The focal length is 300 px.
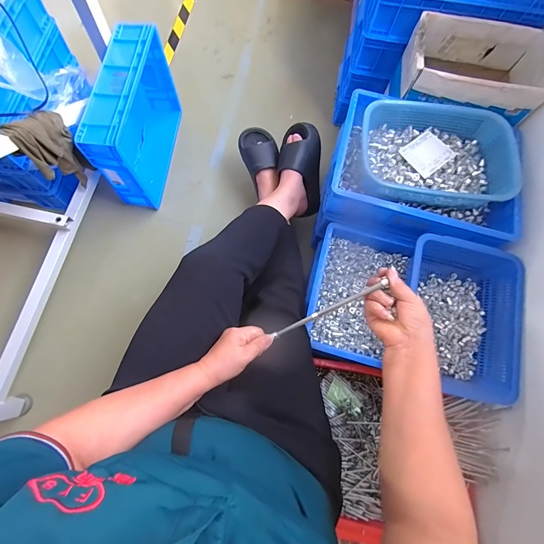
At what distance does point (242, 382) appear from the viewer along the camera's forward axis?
0.52 m

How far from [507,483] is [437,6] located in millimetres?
1052

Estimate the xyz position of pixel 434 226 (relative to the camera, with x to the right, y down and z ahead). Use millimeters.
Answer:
(362, -102, 697)

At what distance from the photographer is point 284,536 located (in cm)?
23.2

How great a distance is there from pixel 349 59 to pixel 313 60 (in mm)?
324

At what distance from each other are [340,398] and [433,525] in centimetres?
40.7

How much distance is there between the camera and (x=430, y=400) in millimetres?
386

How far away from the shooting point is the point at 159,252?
1018mm

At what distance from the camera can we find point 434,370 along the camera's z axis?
40.2 cm

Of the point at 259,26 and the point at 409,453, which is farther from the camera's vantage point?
the point at 259,26

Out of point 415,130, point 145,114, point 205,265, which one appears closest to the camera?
point 205,265

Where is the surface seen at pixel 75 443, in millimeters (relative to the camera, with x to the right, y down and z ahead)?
(-224, 195, 334)

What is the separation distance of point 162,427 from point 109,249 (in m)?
0.73

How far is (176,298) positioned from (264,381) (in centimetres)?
21.3

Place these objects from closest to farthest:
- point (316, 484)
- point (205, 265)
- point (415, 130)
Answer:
point (316, 484), point (205, 265), point (415, 130)

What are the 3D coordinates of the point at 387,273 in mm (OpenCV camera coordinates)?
(169, 3, 456)

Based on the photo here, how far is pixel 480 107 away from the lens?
719mm

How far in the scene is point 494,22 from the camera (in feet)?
2.41

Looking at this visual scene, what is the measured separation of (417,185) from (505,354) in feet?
1.30

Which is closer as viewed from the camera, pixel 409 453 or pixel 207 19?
pixel 409 453

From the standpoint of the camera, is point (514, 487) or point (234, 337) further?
point (514, 487)

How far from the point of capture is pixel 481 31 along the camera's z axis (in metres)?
0.75

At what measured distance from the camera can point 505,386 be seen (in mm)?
617
